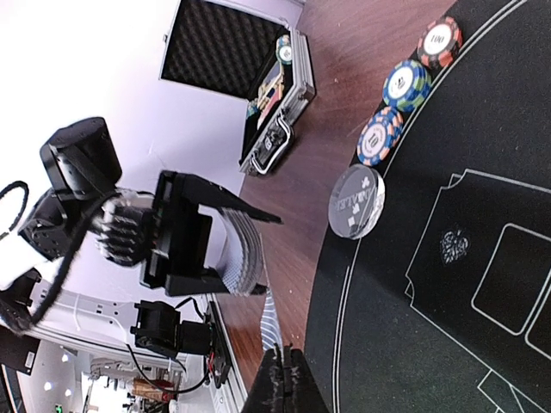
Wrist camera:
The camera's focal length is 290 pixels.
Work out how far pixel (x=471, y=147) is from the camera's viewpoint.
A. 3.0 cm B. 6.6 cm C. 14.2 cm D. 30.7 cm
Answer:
C
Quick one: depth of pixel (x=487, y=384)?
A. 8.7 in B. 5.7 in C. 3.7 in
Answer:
C
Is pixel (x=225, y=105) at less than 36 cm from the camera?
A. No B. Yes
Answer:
A
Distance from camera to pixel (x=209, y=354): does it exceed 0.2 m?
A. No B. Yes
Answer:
B
